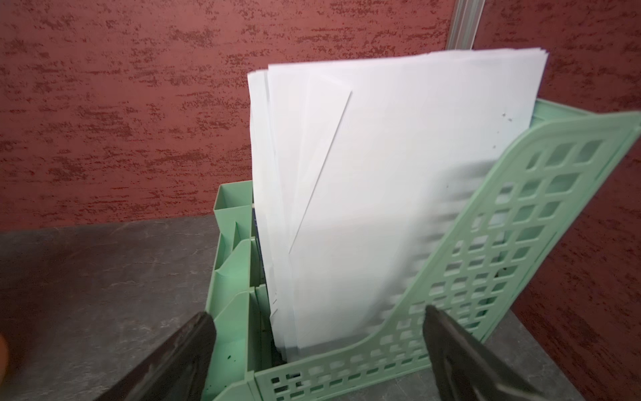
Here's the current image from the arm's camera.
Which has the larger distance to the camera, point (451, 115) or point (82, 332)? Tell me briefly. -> Point (82, 332) is the more distant one.
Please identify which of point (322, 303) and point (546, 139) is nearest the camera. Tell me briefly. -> Point (546, 139) is in front.
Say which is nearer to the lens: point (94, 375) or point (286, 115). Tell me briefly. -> Point (286, 115) is closest.
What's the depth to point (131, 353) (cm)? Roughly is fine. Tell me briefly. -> Roughly 29 centimeters from the viewpoint.
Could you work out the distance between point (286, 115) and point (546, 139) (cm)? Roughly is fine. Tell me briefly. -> 16 centimeters
